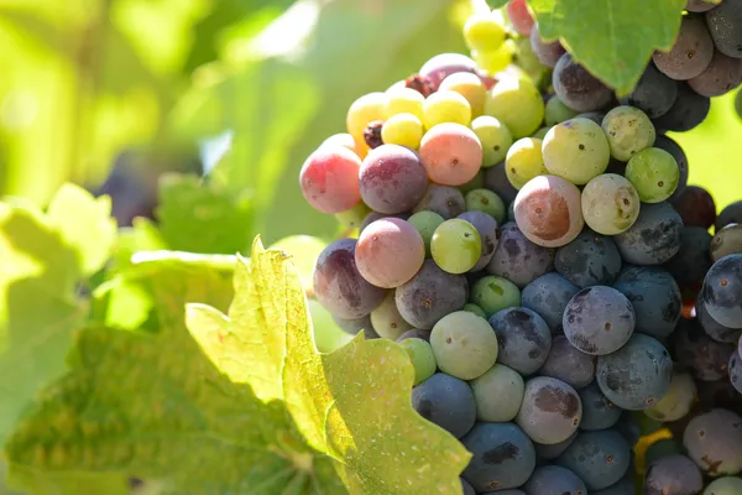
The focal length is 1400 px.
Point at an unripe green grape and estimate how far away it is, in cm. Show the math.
Position in the image: (576, 150)
Endpoints: (544, 144), (610, 157)
Apparent size = √((610 − 544)² + (157 − 144)²) = 67 px
True size ≈ 1.2 cm
Depth = focal length × true size / apparent size = 1400 × 1.2 / 67 = 25.1 cm
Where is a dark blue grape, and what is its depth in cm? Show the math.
Position in the image: (636, 373)
Endpoints: (605, 395), (667, 350)
Apparent size = √((667 − 605)² + (395 − 350)²) = 77 px
True size ≈ 1.4 cm
Depth = focal length × true size / apparent size = 1400 × 1.4 / 77 = 25.5 cm
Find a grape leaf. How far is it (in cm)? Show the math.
Position in the image: (329, 384)
Endpoints: (235, 300), (458, 490)
Apparent size = √((458 − 235)² + (490 − 300)²) = 293 px
True size ≈ 5.5 cm
Depth = focal length × true size / apparent size = 1400 × 5.5 / 293 = 26.3 cm
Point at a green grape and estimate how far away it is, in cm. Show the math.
Position in the image: (464, 344)
Endpoints: (442, 318), (486, 370)
Apparent size = √((486 − 442)² + (370 − 318)²) = 68 px
True size ≈ 1.2 cm
Depth = focal length × true size / apparent size = 1400 × 1.2 / 68 = 24.7 cm
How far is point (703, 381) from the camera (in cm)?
27.0
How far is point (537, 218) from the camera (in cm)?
25.5
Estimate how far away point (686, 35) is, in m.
0.257
